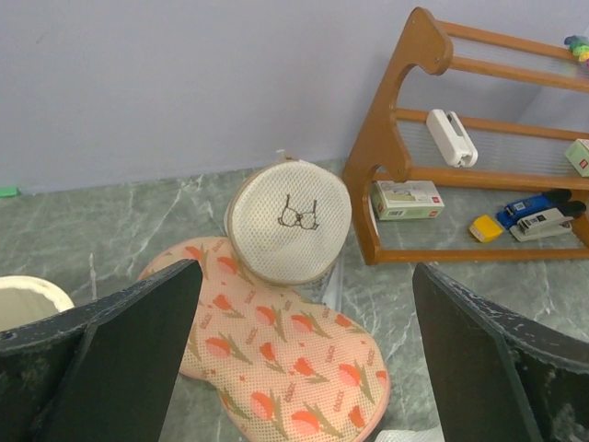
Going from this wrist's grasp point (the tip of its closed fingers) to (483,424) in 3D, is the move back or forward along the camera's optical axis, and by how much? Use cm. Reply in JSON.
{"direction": "back", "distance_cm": 6.7}

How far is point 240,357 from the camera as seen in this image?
42.6 centimetres

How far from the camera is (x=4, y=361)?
0.062m

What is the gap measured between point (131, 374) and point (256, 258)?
0.383 metres

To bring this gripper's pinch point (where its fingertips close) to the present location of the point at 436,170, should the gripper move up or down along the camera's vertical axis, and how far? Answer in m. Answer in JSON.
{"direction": "up", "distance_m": 0.086}

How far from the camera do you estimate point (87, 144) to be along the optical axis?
0.554 meters

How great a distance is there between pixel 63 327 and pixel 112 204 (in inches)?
21.25

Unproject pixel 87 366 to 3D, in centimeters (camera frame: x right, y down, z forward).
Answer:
(-4.1, 2.9, 8.2)

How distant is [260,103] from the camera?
1.956ft

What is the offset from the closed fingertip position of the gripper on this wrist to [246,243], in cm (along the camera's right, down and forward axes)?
(-6.1, 0.8, 32.9)

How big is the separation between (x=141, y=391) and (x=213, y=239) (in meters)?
0.422

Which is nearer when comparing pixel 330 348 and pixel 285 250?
pixel 330 348

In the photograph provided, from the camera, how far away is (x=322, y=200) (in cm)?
50.5

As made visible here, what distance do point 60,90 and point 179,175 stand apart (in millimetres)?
198

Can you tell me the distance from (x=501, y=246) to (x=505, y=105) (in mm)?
333

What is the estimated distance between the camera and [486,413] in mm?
81

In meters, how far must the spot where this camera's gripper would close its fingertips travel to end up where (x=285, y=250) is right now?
0.343

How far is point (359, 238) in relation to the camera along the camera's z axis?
0.618 meters

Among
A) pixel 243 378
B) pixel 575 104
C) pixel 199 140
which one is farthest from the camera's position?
pixel 575 104

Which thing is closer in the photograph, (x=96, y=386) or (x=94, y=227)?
(x=96, y=386)

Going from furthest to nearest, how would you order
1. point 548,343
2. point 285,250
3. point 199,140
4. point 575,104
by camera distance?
point 575,104
point 199,140
point 285,250
point 548,343

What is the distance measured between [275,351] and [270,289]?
0.279ft

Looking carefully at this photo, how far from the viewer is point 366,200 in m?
0.613

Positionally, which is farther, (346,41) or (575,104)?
(575,104)

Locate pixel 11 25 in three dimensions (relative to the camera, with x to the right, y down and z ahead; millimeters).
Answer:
(-288, -200, 425)

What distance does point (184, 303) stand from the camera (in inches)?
5.40

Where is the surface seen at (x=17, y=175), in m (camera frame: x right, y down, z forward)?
(-0.369, -0.061, 0.554)
